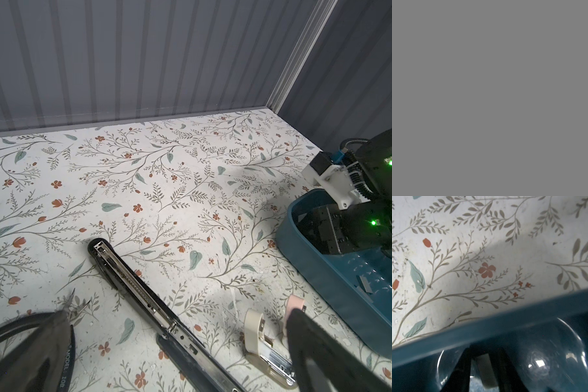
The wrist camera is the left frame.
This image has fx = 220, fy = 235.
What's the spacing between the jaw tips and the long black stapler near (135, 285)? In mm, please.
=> Roughly 191 millimeters.
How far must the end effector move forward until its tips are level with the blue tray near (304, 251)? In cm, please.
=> 19.8 centimeters ahead.
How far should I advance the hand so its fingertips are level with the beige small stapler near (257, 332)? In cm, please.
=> About 8.2 centimeters along the axis.
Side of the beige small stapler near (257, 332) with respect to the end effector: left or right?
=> For the beige small stapler near (257, 332), it's right.
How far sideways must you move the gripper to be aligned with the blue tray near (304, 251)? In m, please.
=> Maybe 0.195 meters to the right.
